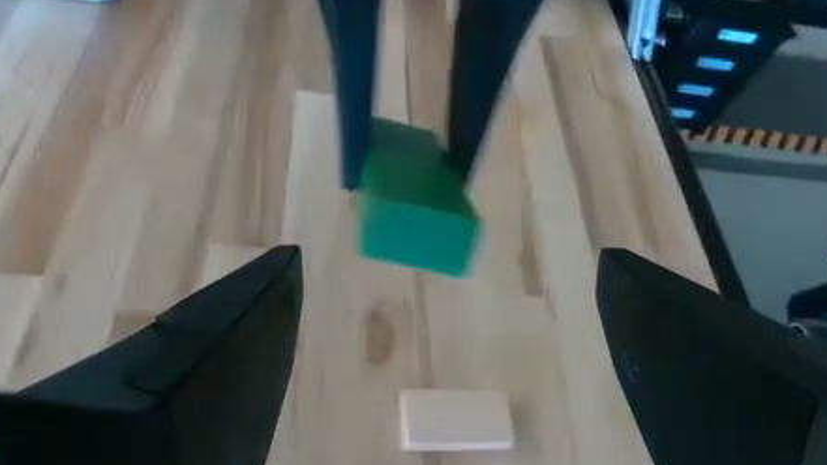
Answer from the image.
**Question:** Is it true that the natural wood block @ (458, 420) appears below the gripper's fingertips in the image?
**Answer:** yes

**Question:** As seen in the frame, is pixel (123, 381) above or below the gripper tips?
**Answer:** below

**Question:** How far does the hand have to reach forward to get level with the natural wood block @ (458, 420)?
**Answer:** 17.0 centimeters

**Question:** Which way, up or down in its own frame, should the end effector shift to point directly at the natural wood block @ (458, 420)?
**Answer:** down

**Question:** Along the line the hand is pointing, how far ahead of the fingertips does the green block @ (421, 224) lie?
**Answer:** 1.9 centimeters

